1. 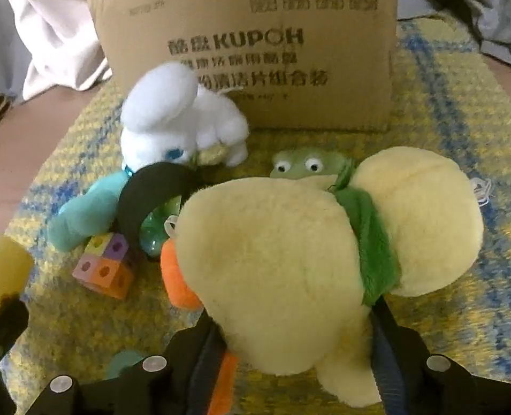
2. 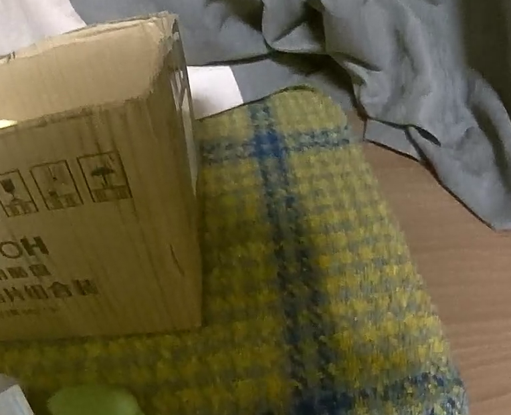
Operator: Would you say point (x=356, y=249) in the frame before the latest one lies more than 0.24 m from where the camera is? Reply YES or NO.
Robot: NO.
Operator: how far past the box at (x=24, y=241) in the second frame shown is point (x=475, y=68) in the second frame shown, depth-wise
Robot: Roughly 0.199 m farther from the camera.
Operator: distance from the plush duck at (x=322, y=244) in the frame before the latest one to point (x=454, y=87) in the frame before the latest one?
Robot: Just about 0.302 m.
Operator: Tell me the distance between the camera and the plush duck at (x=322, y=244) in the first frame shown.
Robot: About 0.093 m from the camera.
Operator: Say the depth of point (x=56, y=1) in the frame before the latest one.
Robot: Looks like 0.351 m.
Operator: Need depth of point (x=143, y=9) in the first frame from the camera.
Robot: Point (x=143, y=9) in the first frame sits about 0.204 m away.
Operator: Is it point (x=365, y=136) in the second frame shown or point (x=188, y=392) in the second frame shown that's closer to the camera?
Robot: Point (x=188, y=392) in the second frame shown is the nearer one.
